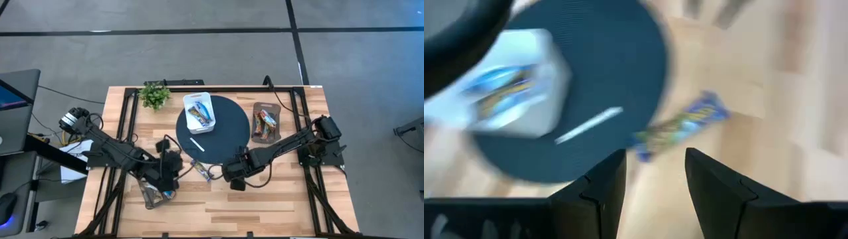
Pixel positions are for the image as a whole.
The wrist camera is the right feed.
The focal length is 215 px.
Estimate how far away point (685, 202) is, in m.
0.267
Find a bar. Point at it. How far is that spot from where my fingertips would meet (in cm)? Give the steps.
Where the fingertips would meet: at (657, 159), depth ≈ 11.0 cm
Bar: at (682, 124), depth ≈ 30.1 cm
Ahead = object depth - fingertip depth = 30.1 - 11.0 = 19.1 cm
Right of the fingertips ≈ 5.3 cm
Down from the fingertips ≈ -1.4 cm
Distance = √(ahead² + right² + down²) = √(19.1² + 5.3² + (-1.4)²) = 19.9 cm
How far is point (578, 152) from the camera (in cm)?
31.5
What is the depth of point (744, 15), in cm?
34.4
